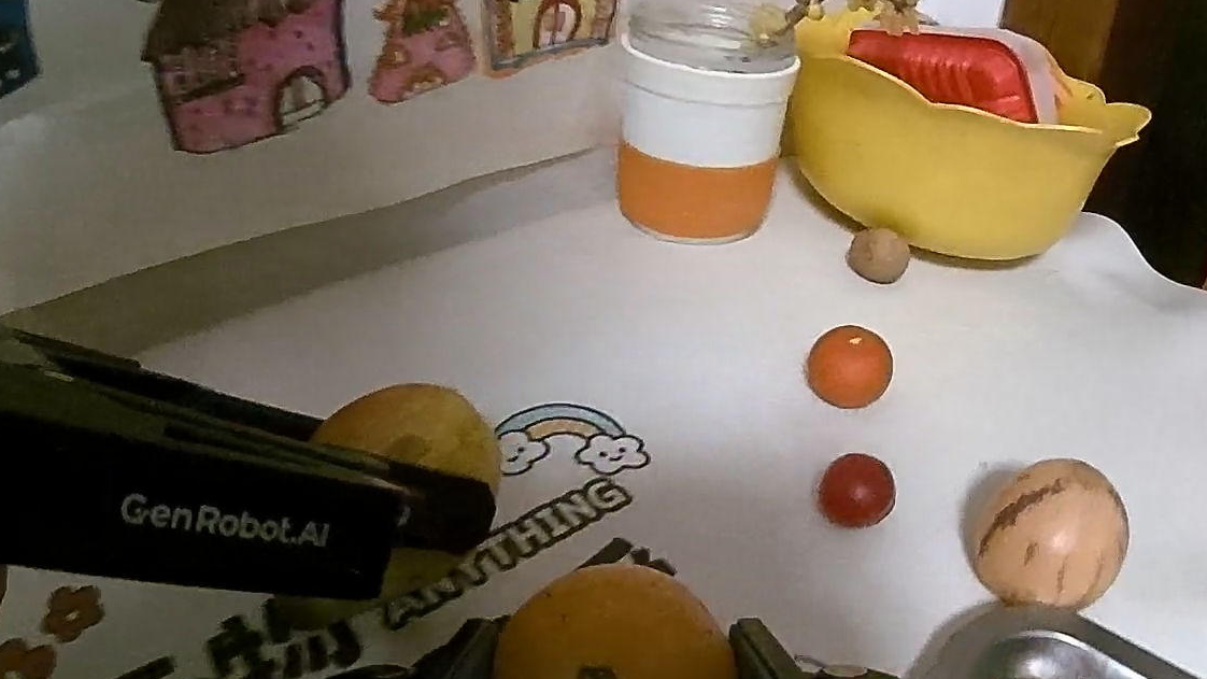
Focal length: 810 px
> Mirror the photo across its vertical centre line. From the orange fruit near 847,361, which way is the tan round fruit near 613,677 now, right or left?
Right
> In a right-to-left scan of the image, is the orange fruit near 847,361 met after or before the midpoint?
Before
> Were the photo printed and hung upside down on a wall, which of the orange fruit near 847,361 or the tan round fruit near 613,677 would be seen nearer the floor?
The orange fruit
